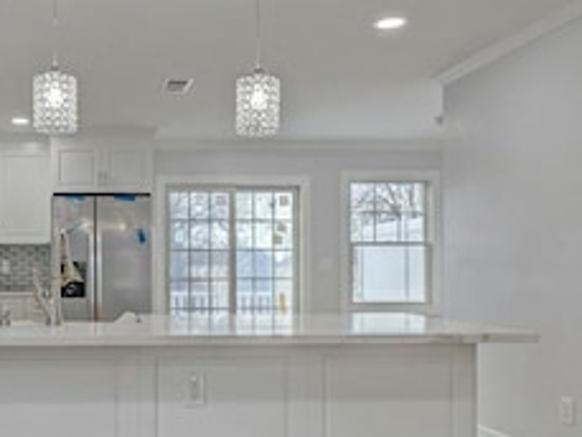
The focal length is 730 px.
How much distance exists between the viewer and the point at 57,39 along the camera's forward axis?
3.88 meters

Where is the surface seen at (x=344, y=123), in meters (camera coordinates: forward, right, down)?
(6.63, 0.40, -0.80)

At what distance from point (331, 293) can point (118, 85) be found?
3.37 m

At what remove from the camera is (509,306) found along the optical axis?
456 cm

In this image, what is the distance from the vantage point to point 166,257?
23.0 feet

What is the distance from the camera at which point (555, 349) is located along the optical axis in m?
4.12

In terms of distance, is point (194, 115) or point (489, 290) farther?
point (194, 115)

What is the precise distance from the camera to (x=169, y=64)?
4521mm

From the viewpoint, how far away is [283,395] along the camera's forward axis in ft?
8.67

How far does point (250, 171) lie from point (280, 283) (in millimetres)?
1141

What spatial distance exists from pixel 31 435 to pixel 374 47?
306 cm

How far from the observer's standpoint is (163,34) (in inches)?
156

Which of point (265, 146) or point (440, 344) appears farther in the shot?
point (265, 146)

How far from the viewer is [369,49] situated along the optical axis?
4551mm

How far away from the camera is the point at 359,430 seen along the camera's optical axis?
2708 mm

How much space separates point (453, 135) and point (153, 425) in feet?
11.0

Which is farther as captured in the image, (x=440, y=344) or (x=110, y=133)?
(x=110, y=133)

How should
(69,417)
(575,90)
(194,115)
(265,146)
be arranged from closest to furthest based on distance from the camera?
(69,417), (575,90), (194,115), (265,146)

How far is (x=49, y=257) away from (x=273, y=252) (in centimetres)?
223

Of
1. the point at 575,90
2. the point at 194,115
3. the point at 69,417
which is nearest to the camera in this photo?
the point at 69,417

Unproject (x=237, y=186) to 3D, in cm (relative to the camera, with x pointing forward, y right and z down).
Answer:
(728, -56, -30)

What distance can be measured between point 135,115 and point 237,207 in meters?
1.80

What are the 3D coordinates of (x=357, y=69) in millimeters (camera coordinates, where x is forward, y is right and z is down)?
(4982, 373, -938)
